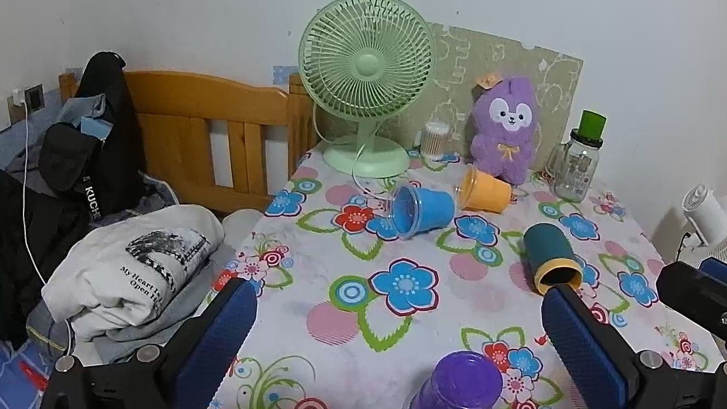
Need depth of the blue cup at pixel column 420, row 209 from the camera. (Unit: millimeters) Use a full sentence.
The blue cup at pixel column 420, row 209 has a depth from the camera of 461 mm.

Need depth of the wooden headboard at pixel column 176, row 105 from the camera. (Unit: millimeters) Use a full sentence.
The wooden headboard at pixel column 176, row 105 has a depth from the camera of 739 mm.

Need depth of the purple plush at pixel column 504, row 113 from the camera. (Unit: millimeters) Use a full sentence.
The purple plush at pixel column 504, row 113 has a depth from the camera of 667 mm.

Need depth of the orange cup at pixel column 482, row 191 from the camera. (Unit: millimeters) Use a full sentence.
The orange cup at pixel column 482, row 191 has a depth from the camera of 553 mm.

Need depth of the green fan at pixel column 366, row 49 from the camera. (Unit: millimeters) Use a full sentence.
The green fan at pixel column 366, row 49 has a depth from the camera of 498 mm.

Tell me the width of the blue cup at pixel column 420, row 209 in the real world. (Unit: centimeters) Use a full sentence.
The physical width of the blue cup at pixel column 420, row 209 comes out to 9.4 cm.

